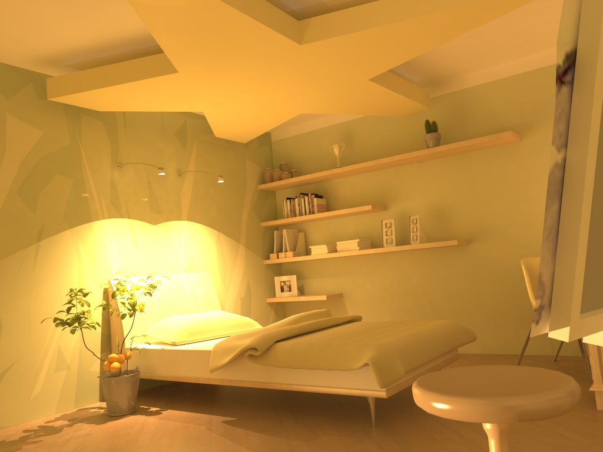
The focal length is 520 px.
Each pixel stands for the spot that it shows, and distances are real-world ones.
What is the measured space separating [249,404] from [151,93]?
222 centimetres

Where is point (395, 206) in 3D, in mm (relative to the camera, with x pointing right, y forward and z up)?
(890, 4948, 187)

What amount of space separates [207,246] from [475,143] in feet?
8.29

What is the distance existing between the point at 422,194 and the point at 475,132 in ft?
2.33

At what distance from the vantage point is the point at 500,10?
2866mm

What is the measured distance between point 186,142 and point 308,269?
1.81 metres

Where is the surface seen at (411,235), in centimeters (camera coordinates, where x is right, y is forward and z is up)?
(98, 466, -9)

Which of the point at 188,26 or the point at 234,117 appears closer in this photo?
the point at 188,26

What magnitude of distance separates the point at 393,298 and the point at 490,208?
1223 mm

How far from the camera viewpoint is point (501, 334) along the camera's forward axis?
4.35 m

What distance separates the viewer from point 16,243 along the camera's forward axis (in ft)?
11.4

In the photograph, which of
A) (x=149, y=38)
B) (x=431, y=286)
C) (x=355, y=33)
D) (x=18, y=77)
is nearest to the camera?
(x=355, y=33)

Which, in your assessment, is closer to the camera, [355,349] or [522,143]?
[355,349]

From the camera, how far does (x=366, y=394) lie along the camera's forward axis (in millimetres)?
2622

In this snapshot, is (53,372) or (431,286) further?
(431,286)

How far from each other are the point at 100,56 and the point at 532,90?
3.32 meters

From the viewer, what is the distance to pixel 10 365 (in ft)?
11.0

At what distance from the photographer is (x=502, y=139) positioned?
4150mm

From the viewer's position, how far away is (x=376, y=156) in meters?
5.08

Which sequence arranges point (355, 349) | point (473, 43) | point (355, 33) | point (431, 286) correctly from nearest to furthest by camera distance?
1. point (355, 349)
2. point (355, 33)
3. point (473, 43)
4. point (431, 286)

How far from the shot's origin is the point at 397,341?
2.72 meters

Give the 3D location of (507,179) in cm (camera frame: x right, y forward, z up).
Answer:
(172, 435, 39)

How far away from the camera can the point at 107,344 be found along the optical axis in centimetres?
392
